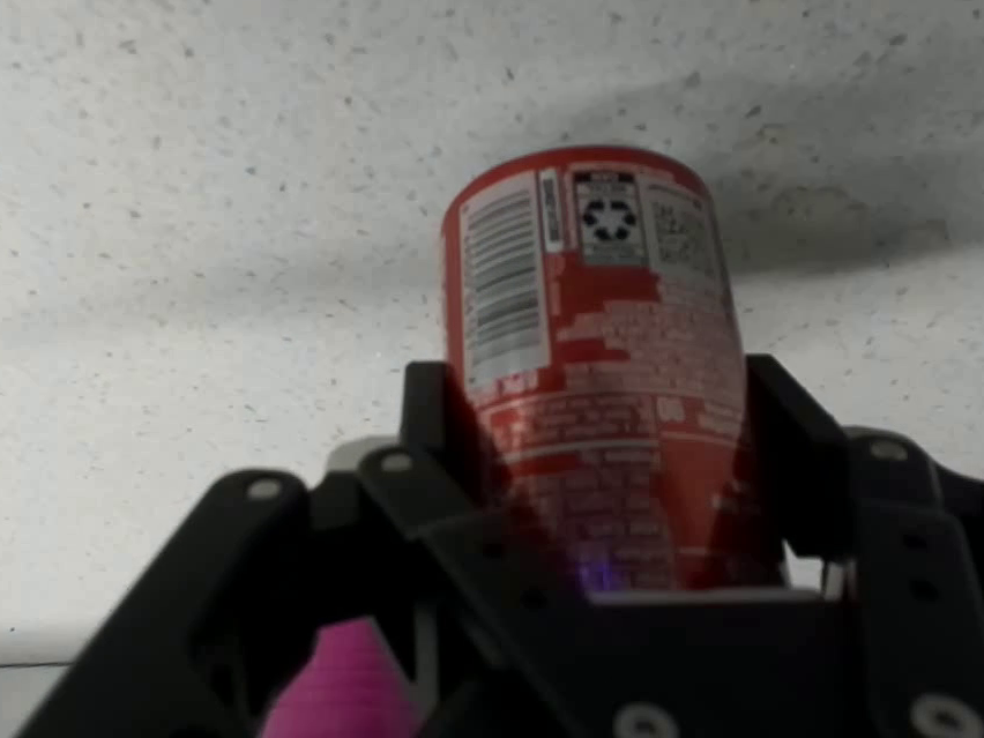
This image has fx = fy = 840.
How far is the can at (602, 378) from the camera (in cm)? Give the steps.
Real size ≈ 4.8 cm
Edge pixels: (469, 404), (741, 352)
Size in the image = √((741 - 469)² + (404 - 352)²) = 277 px
Depth = focal length · real size / size in the image = 840 · 4.8 / 277 = 14.6 cm
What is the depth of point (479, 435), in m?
0.141
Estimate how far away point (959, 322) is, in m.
0.231
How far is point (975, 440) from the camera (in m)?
0.281
